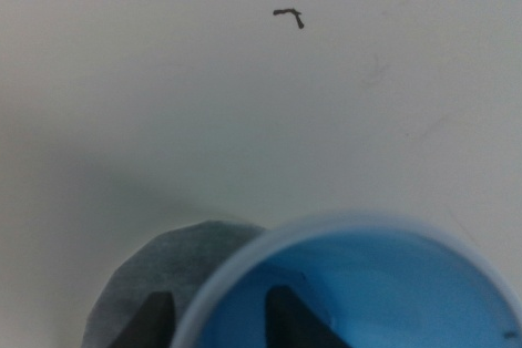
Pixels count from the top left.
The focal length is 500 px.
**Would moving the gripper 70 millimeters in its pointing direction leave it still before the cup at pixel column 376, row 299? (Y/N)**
N

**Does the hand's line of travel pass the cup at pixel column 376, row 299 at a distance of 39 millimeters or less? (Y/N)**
N

